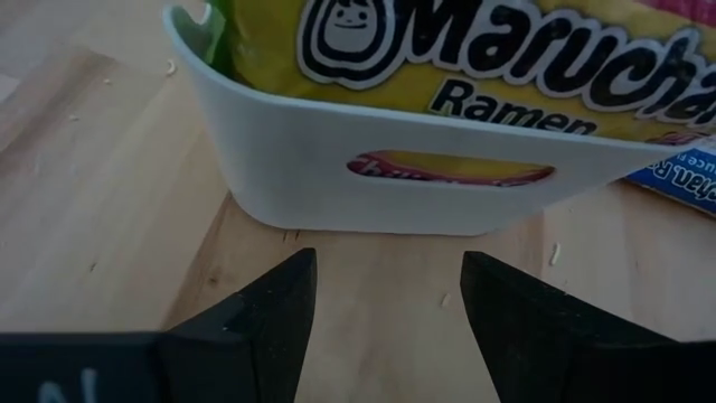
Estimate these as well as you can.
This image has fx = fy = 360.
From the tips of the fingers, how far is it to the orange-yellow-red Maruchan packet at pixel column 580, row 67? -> 0.069 m
